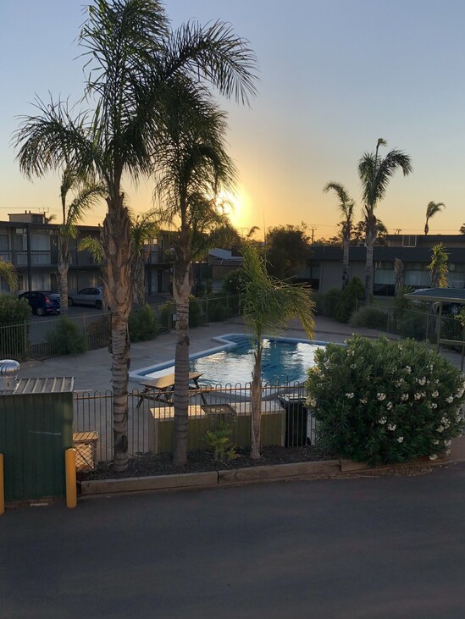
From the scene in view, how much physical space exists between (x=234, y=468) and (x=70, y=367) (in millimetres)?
9776

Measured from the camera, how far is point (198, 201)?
8529 millimetres

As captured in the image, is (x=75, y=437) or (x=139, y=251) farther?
(x=139, y=251)

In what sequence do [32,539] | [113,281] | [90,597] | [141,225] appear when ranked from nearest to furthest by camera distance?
[90,597]
[32,539]
[113,281]
[141,225]

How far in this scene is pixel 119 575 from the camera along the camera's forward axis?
5798 mm

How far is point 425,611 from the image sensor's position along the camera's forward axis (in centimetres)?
519

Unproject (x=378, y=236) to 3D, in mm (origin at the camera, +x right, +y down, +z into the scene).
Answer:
(12632, -6315, 47139)

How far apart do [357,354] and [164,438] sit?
3.48 metres

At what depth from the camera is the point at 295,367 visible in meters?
20.1

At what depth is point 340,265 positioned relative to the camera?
129ft

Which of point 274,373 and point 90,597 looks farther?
point 274,373

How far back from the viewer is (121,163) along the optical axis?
7968 millimetres

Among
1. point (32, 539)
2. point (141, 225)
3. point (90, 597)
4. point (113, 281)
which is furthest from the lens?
point (141, 225)

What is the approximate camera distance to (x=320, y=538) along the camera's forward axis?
6616 millimetres

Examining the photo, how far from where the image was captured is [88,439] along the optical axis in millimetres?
8244

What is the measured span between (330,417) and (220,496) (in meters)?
2.18

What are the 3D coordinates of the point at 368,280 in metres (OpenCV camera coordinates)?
(7.70, -1.63, 30.69)

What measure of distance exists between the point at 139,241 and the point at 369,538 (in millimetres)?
18257

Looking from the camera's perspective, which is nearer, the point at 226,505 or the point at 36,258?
the point at 226,505

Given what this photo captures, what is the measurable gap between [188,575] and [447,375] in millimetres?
5433

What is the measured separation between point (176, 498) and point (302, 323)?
3.41m

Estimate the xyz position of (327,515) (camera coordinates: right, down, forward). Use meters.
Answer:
(1.26, 2.72, 7.21)

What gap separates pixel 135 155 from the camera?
7.95 meters
